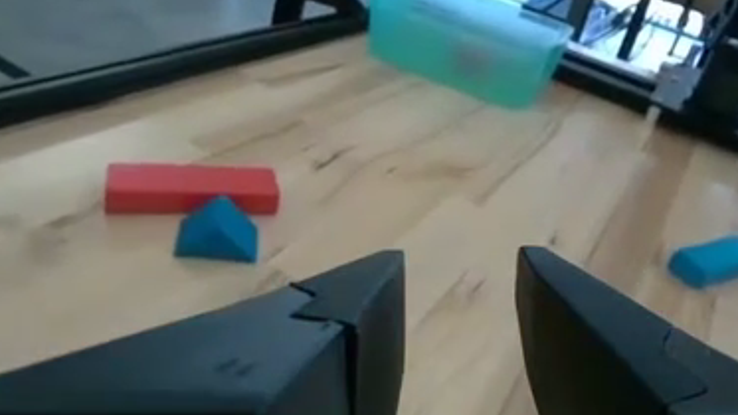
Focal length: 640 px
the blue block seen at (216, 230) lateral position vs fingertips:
10.3 cm to the left
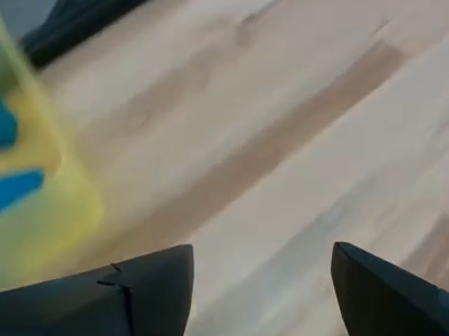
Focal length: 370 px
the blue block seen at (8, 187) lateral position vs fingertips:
17.2 cm to the left
